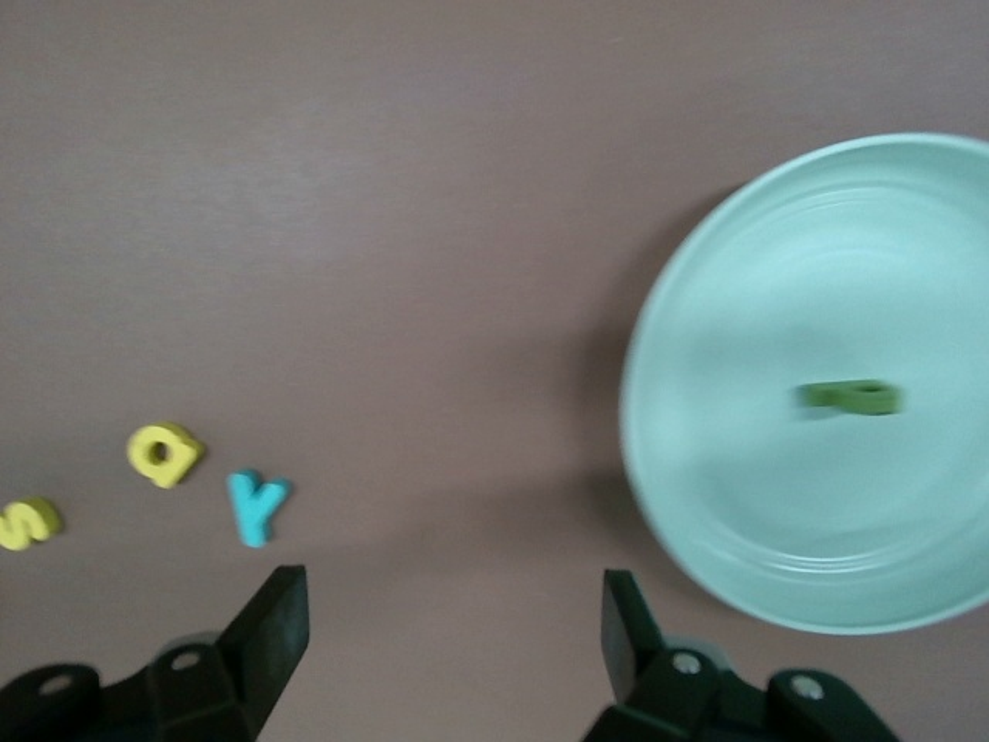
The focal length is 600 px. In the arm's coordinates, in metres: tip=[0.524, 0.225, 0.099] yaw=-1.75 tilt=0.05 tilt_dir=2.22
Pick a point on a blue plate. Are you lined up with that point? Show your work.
Blue plate: pixel (822, 518)
Where the gripper would land: (479, 473)
Error right in the image ≈ 0.152 m
Error up in the image ≈ -0.021 m
Image right, in the arm's axes = (cos(yaw), sin(yaw)) = (cos(-1.75), sin(-1.75)) = (-0.178, -0.984)
Image up, in the arm's axes = (-sin(yaw), cos(yaw)) = (0.984, -0.178)
Move = error right · image right + error up · image up = 0.152 · (-0.178, -0.984) + (-0.021) · (0.984, -0.178) = (-0.048, -0.146) m
Target = tip + move = (0.524, 0.225) + (-0.048, -0.146) = (0.476, 0.079) m
Distance to move = √((-0.048)² + (-0.146)²) = 0.154 m
Lined up (within 0.02 m)? 0.154 ≥ 0.02, so no
